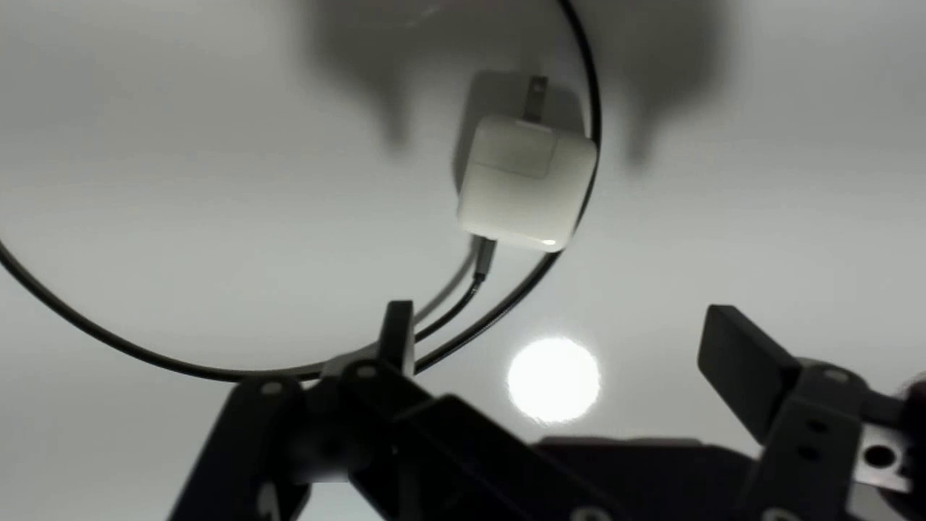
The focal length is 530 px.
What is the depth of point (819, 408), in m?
0.097
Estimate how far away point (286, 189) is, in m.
0.235
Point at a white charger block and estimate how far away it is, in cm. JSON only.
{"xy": [532, 160], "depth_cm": 19.4}
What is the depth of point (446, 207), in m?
0.233
